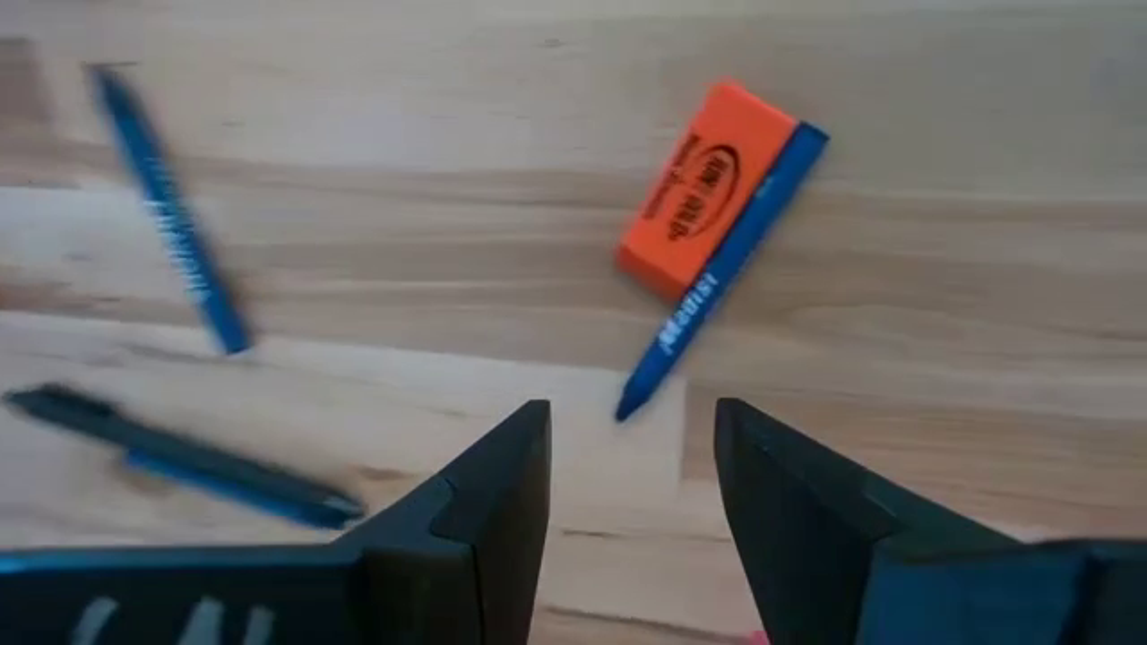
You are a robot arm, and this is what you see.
The longest measurement of the orange eraser located at (705, 185) is around 5 centimetres.
Along the camera's viewing axis, the blue crayon located at (721, 269) is 14 centimetres out.
The real width of the orange eraser located at (705, 185) is roughly 2 centimetres.
Looking through the camera, the orange eraser located at (705, 185) is about 13 centimetres away.
